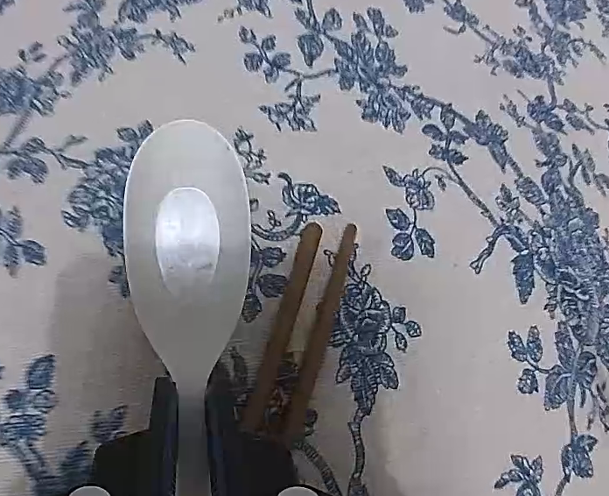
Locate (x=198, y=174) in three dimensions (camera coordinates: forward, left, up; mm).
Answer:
(132, 26, 18)

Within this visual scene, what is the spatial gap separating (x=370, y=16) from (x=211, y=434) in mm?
193

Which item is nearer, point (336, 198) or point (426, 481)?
point (426, 481)

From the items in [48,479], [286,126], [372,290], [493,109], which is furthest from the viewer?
[493,109]

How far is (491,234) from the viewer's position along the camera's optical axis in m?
0.183

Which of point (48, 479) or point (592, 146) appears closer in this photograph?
point (48, 479)

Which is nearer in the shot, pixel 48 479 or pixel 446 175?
pixel 48 479

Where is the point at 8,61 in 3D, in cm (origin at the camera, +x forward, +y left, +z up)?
(17.5, 11.0, 7.3)

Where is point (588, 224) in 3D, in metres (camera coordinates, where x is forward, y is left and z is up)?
(0.198, -0.117, 0.010)

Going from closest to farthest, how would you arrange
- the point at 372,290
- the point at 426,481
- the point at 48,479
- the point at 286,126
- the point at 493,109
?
the point at 48,479
the point at 426,481
the point at 372,290
the point at 286,126
the point at 493,109

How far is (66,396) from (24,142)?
8.8 centimetres

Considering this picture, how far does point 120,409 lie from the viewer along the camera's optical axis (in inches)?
5.18

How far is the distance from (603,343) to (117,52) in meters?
0.211

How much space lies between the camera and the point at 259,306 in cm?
15.3

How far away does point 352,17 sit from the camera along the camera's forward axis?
0.723 feet

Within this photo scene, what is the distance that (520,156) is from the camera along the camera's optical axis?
0.204m

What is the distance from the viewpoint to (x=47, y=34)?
18.4cm

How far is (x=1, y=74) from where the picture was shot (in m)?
0.171

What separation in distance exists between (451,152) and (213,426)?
13.9 cm

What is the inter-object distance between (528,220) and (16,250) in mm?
177

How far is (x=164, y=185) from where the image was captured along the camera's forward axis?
129mm

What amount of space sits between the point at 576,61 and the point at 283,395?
0.232 meters

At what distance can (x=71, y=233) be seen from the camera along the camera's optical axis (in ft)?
0.493
